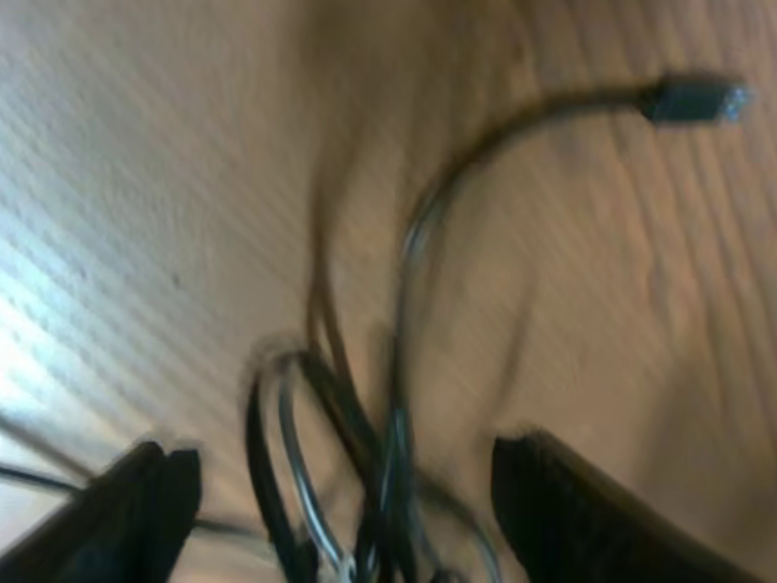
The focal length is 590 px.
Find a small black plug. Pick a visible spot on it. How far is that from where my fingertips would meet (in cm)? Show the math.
Where the fingertips would meet: at (335, 466), depth ≈ 9.5 cm
Small black plug: at (692, 100), depth ≈ 20.9 cm
Ahead = object depth - fingertip depth = 20.9 - 9.5 = 11.4 cm
Right of the fingertips ≈ 12.7 cm
Down from the fingertips ≈ -9.0 cm
Straight-line distance = √(ahead² + right² + down²) = √(11.4² + 12.7² + (-9.0)²) = 19.3 cm
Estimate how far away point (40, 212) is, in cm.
16.6
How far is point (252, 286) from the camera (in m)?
0.192
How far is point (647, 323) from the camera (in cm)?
24.7
